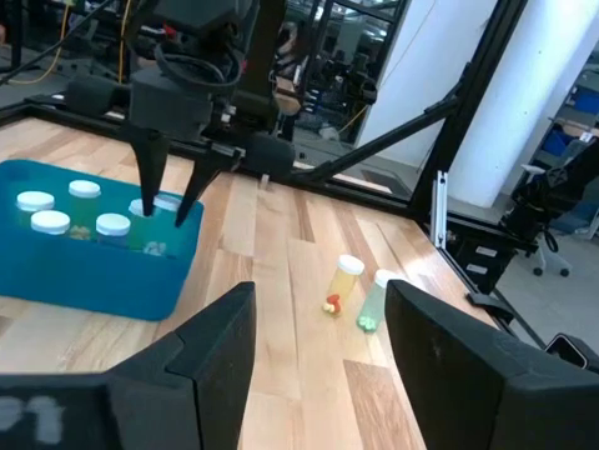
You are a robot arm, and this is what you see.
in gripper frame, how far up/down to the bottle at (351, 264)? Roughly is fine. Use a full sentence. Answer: For the arm to point straight at the bottle at (351, 264), its up/down shift in the gripper's own frame is 5 in down.
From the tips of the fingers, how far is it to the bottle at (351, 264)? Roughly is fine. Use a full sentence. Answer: Right now, the bottle at (351, 264) is 12 in from the gripper tips.
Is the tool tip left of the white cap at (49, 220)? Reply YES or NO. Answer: NO
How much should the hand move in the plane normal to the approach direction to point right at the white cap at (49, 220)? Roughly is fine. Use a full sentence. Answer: To line the gripper up with the white cap at (49, 220) in its own frame, it should move 8 in left and 2 in down.
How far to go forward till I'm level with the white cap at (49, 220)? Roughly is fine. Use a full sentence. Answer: Along the gripper's pointing direction, the white cap at (49, 220) lies ahead of the fingertips by 8 in.
